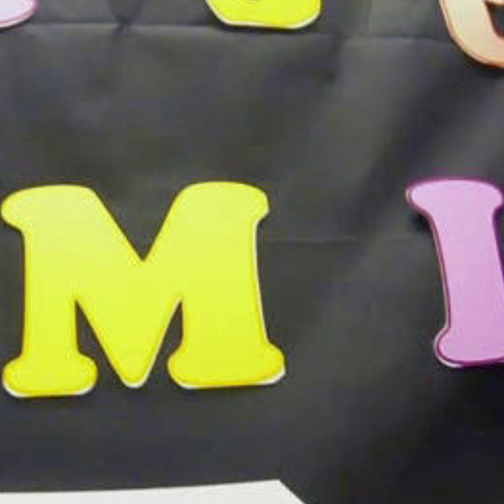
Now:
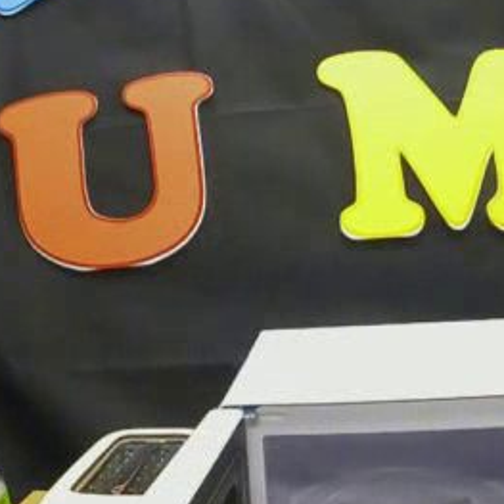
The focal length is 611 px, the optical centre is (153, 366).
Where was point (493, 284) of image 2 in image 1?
[170, 445]
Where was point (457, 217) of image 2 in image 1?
[133, 373]
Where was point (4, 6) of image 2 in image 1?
out of view
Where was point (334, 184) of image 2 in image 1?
[1, 335]
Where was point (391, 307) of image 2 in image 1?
[52, 470]
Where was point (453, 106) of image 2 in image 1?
[143, 248]
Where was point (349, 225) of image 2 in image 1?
[12, 380]
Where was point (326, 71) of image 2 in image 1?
[10, 209]
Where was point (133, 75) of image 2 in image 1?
out of view
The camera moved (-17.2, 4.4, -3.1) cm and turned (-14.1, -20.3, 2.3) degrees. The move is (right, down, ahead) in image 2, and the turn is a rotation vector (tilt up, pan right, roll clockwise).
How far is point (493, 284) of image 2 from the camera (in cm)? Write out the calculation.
In image 1: (170, 445)
Lens distortion: too large to triangulate
Depth by eye ≈ 72.0 cm
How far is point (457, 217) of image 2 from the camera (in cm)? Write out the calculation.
In image 1: (133, 373)
Lens distortion: too large to triangulate
Depth by eye ≈ 71.4 cm
